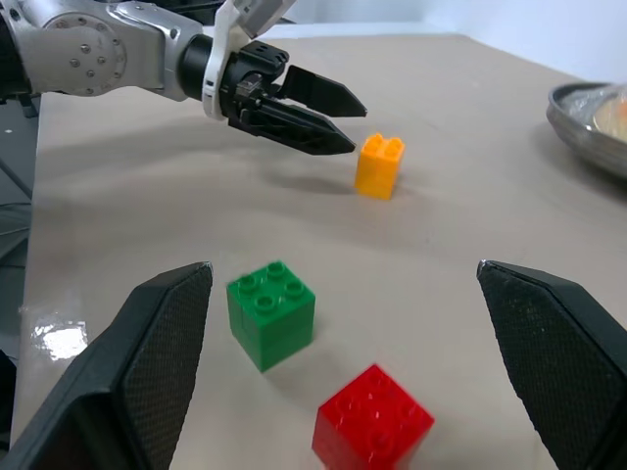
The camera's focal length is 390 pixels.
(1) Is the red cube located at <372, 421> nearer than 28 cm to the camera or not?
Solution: Yep.
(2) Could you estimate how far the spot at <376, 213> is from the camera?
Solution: Close to 28.8 cm.
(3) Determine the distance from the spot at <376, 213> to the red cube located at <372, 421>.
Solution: 17.5 cm or so.
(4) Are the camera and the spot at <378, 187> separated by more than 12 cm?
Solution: Yep.
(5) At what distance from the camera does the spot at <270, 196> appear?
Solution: The spot at <270, 196> sits about 29.9 cm away.
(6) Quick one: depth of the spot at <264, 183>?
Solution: I'd estimate 31.2 cm.
